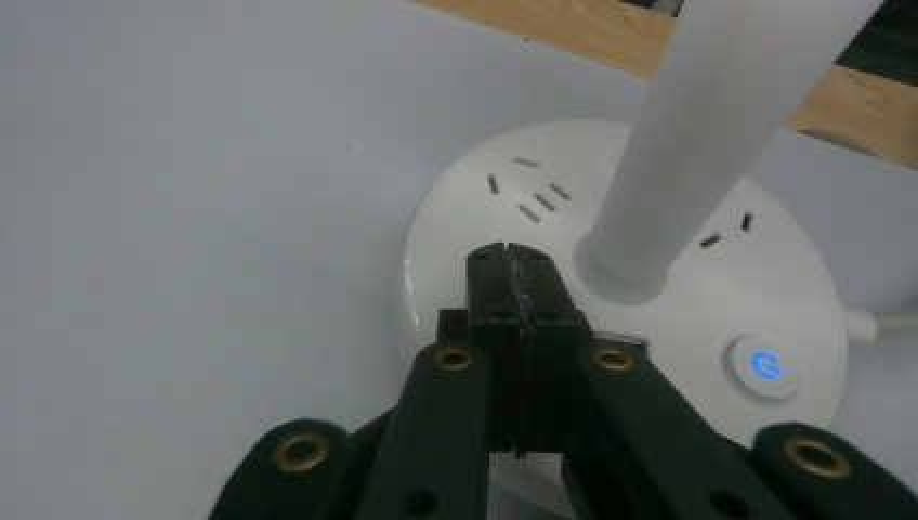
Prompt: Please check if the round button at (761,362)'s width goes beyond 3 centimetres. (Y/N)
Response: N

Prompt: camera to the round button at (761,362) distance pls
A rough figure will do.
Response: Roughly 11 centimetres

